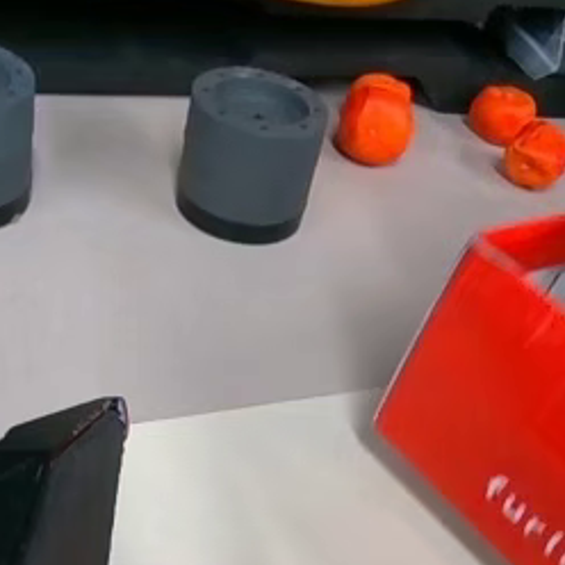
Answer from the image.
estimated width of the grey cylinder seen at (254, 121)	0.059m
the grey cylinder seen at (254, 121) z distance from camera	0.391m
